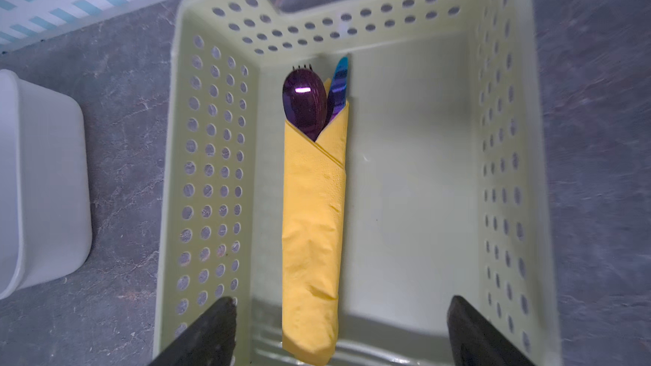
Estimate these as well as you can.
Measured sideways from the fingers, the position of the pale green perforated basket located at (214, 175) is 9.9 centimeters left.
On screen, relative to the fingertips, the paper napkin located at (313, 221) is higher.
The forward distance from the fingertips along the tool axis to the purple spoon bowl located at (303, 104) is 14.5 centimeters.
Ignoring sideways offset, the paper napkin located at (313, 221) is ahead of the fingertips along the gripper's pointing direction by 10.1 centimeters.
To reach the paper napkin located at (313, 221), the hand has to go left.
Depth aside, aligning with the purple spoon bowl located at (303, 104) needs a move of 2.8 centimeters left and 4.2 centimeters up.
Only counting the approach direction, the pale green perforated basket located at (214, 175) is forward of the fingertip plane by 11.8 centimeters.
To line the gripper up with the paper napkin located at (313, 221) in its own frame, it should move 2.0 centimeters left and 3.6 centimeters down.
